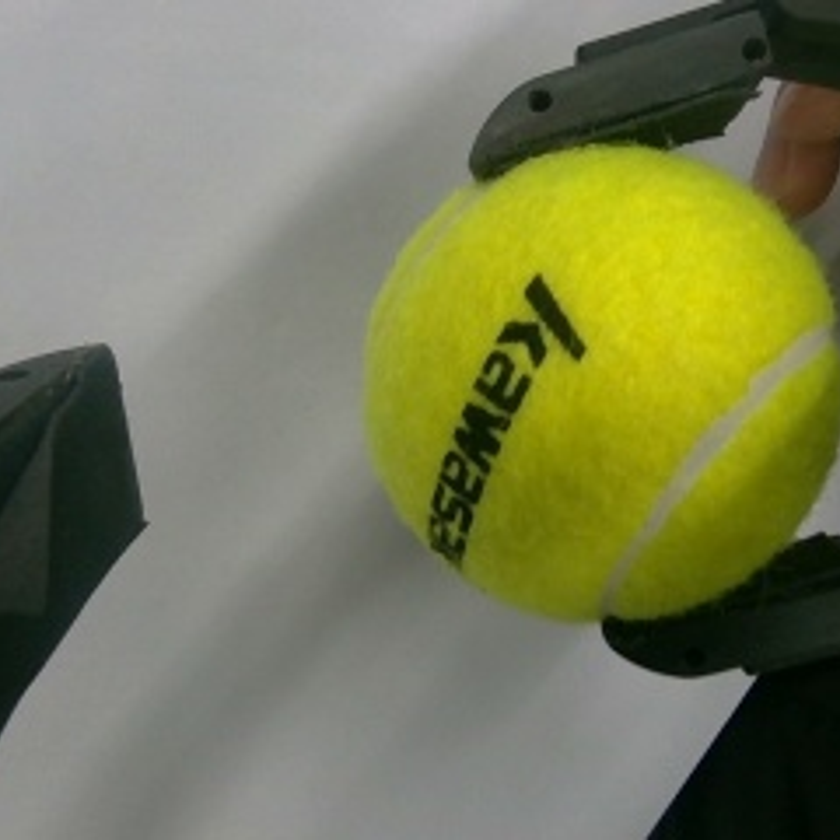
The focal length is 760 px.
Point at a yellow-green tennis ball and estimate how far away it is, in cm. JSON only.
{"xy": [603, 400], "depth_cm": 8.6}
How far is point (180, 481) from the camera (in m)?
0.158
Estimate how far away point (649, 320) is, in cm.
8.5
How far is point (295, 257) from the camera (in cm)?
16.5
